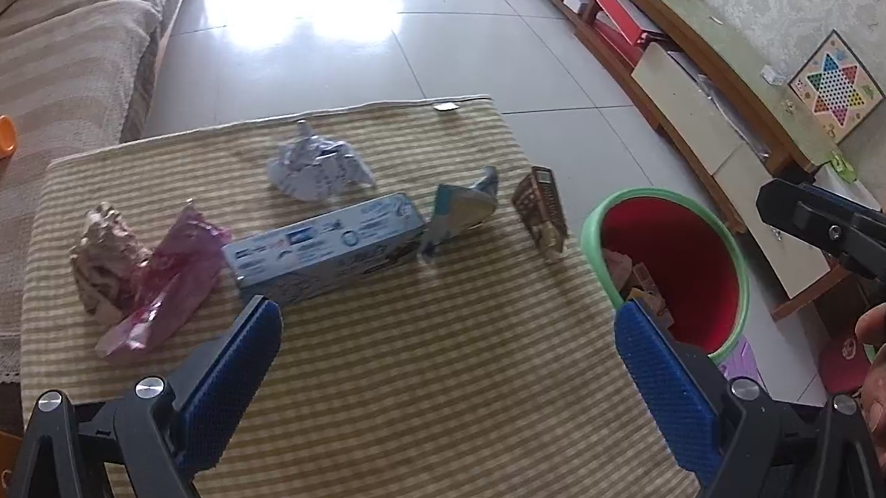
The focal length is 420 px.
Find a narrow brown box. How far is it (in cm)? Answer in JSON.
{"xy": [541, 208], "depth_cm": 34.5}
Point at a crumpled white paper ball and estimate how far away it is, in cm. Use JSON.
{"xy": [317, 172], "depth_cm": 32.5}
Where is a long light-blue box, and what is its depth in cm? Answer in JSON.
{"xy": [323, 244], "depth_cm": 28.0}
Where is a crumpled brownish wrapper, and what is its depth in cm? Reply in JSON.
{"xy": [108, 255], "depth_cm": 22.3}
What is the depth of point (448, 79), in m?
1.256
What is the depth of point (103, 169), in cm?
31.4
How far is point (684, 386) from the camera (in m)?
0.072
